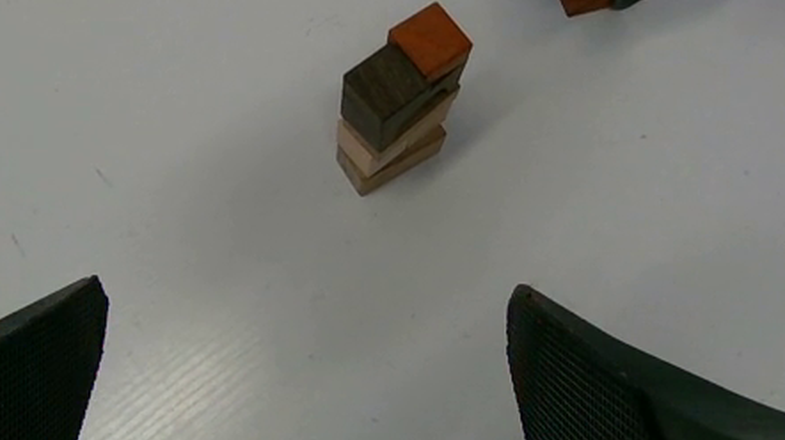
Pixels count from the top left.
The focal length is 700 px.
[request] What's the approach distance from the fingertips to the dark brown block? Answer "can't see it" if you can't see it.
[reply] 6.5 inches
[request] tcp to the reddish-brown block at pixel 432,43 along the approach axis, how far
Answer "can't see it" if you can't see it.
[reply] 7.5 inches
